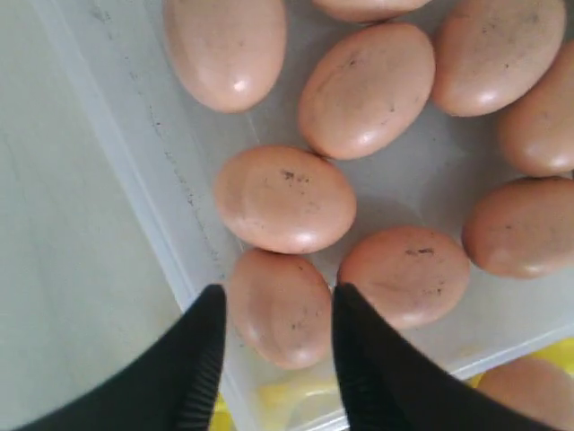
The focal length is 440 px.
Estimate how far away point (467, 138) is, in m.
0.210
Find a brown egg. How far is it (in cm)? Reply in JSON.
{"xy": [368, 90], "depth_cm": 15.3}
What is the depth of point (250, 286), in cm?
17.5
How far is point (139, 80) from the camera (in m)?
0.181
